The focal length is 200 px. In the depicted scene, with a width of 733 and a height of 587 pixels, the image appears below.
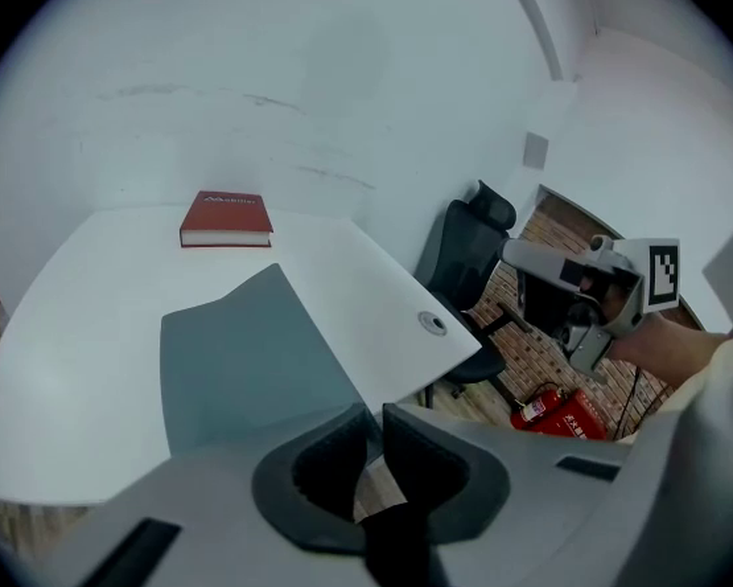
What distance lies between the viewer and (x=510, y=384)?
1268 mm

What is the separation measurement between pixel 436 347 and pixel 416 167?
2.273 ft

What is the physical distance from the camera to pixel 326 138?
0.489 metres

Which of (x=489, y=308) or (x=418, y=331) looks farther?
(x=489, y=308)

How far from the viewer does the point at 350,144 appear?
20.98 inches

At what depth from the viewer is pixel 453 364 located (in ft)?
0.982

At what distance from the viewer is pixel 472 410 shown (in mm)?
1151

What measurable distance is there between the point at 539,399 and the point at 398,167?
171.7cm

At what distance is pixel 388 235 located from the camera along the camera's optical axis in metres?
0.859

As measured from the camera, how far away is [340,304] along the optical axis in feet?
1.042

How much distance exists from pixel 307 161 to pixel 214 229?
34.9 cm

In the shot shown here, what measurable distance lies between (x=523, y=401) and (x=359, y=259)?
1.689 metres

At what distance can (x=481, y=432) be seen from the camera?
5.9cm

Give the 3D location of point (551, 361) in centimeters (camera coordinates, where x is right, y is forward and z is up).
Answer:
(130.6, 103.9, -46.1)

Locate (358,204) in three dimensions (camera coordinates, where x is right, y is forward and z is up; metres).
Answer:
(-0.030, 0.688, 0.320)

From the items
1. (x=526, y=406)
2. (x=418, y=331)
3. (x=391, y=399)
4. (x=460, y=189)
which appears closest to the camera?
(x=391, y=399)

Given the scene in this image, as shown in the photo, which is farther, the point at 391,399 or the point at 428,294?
the point at 428,294

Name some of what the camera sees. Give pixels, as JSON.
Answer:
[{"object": "notebook", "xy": [248, 362]}]
